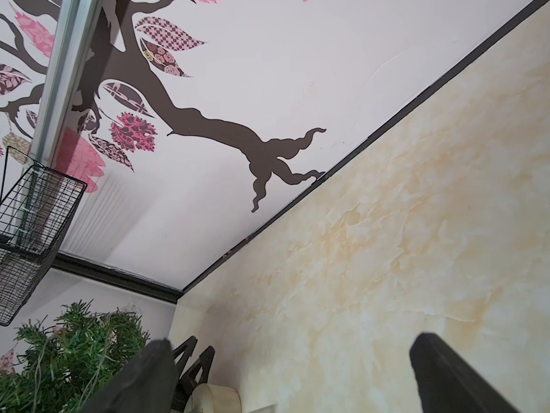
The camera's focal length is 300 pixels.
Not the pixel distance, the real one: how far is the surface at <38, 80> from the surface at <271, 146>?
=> Around 15.2 inches.
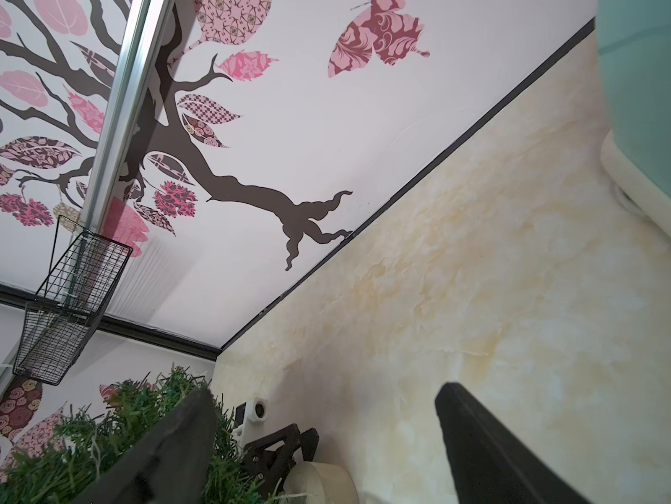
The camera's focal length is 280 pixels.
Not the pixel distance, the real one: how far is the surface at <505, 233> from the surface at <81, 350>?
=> Around 37.4 inches.
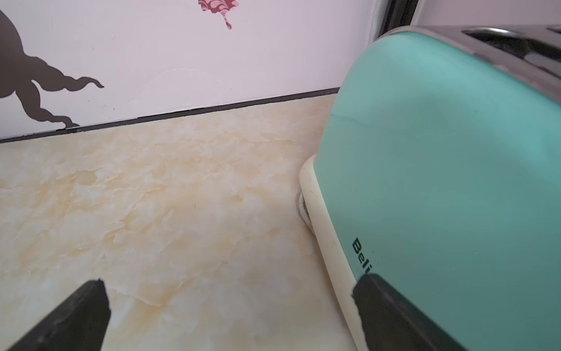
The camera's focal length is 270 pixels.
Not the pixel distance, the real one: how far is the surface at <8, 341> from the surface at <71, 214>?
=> Around 4.9 inches.
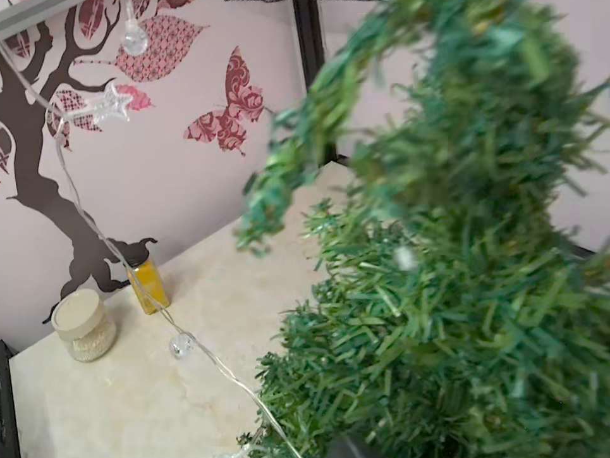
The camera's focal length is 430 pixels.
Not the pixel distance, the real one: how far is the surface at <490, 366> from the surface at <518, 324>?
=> Around 1.0 inches.
